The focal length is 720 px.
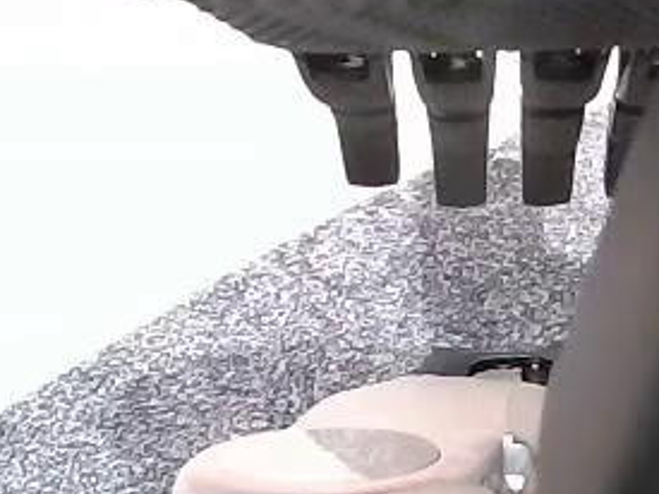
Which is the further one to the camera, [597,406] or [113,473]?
[113,473]

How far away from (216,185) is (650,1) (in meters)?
0.480

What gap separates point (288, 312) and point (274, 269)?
0.030 m

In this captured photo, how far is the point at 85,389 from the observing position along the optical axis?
1.697 feet

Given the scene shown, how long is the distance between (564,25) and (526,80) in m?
0.085

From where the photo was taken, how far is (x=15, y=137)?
55.4 cm

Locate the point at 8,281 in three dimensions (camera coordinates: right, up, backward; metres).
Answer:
(-0.199, -0.022, -0.538)

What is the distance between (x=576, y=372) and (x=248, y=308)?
45.4cm

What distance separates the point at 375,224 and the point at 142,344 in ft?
0.544

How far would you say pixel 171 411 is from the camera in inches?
19.88

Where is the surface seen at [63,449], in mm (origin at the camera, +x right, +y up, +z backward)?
(-158, -126, -514)

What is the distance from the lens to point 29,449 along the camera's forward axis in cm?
51.7

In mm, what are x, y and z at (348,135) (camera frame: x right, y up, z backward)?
(5, 29, -190)

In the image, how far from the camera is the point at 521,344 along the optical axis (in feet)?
1.540

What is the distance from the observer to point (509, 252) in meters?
0.480

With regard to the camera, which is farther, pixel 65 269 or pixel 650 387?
pixel 65 269

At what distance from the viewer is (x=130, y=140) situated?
540 mm

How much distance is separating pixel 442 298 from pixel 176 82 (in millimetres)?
237

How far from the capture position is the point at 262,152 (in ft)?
1.715

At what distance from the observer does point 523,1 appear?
62mm

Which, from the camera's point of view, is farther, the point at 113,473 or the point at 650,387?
the point at 113,473
